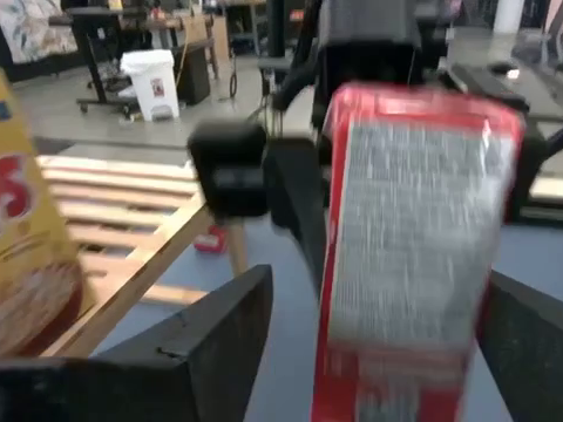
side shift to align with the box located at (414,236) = 8mm to the right
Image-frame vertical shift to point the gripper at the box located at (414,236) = up
